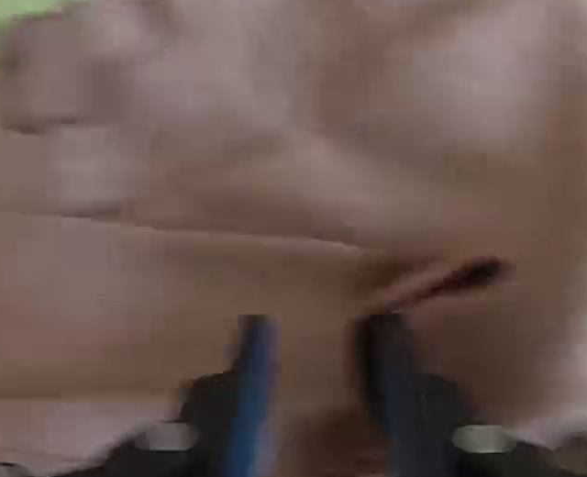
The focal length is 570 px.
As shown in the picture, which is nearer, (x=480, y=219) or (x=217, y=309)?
(x=480, y=219)

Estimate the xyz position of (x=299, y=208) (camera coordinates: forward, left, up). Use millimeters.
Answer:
(201, -2, 11)

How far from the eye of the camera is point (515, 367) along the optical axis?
133mm

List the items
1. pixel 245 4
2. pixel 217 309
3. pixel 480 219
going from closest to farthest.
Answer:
pixel 480 219
pixel 217 309
pixel 245 4

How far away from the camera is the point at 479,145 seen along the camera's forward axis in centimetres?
17.2

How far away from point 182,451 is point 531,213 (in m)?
0.12

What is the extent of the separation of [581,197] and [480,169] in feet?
0.12

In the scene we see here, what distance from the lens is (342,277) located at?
0.595 feet

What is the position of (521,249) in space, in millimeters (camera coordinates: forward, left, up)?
(154, -65, -4)

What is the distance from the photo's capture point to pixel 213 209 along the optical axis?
0.22 m

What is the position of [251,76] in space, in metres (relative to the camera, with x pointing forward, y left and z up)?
(0.228, 0.018, 0.067)

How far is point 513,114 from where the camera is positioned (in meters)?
0.17

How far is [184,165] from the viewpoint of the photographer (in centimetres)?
22.9

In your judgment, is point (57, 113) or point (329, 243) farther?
point (57, 113)

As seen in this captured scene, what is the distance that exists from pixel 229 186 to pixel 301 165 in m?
0.03

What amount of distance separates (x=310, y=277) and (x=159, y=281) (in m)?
0.07

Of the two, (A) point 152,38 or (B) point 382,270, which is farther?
(A) point 152,38

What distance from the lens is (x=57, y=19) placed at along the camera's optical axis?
0.28 meters

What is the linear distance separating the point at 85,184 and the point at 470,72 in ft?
0.56

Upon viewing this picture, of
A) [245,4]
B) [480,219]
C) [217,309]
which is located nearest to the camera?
[480,219]

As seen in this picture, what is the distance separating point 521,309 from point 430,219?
1.88 inches

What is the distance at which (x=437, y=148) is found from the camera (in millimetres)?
179

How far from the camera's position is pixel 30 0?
0.978 feet
